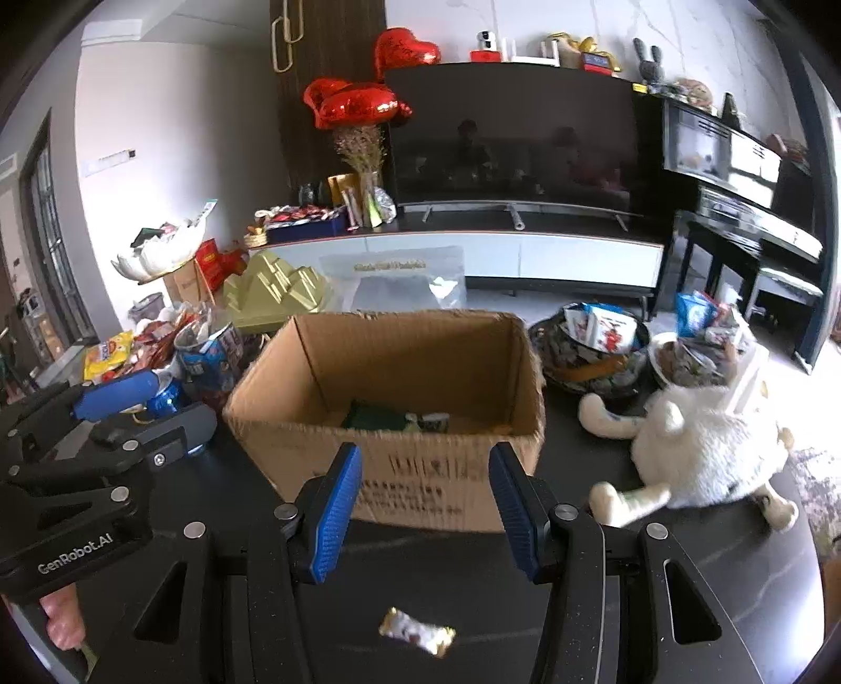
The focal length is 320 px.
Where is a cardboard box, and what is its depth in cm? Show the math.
Pixel: (471, 366)
Edge pixels: (379, 522), (388, 313)
Span in pixels = sqrt((388 - 379)^2 + (522 - 313)^2) = 209 px
Actual span: about 19.9 cm
Distance from the camera = focal length * actual span / span in pixels = 320 * 19.9 / 209 = 30.5 cm
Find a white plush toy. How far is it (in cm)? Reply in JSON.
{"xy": [696, 452], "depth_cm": 21.5}
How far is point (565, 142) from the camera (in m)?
1.131
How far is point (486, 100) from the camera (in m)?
1.068
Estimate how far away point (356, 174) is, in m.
1.363
